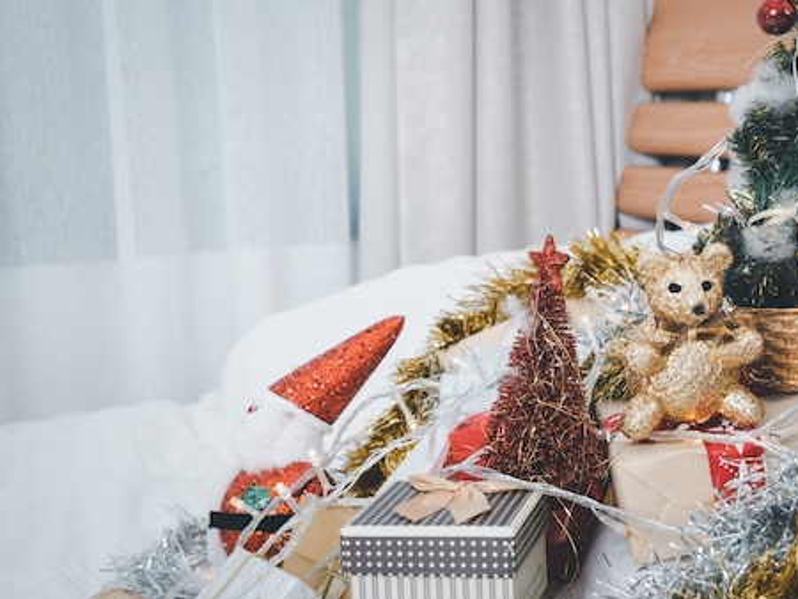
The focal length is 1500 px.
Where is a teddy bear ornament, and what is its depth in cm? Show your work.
Position in the image: (687, 346)
Edges: (687, 252), (688, 422)
Apparent size = √((688 - 687)² + (422 - 252)²) = 170 px
Physical size ≈ 18.5 cm
Depth = focal length · physical size / apparent size = 1500 · 18.5 / 170 = 163.2 cm
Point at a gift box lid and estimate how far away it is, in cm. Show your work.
Position in the image: (444, 537)
Edges: (341, 546), (545, 528)
Apparent size = √((545 - 341)² + (546 - 528)²) = 205 px
Physical size ≈ 20.6 cm
Depth = focal length · physical size / apparent size = 1500 · 20.6 / 205 = 150.7 cm
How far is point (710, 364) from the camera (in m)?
1.612
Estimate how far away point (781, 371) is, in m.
1.737
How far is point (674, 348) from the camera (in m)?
1.640
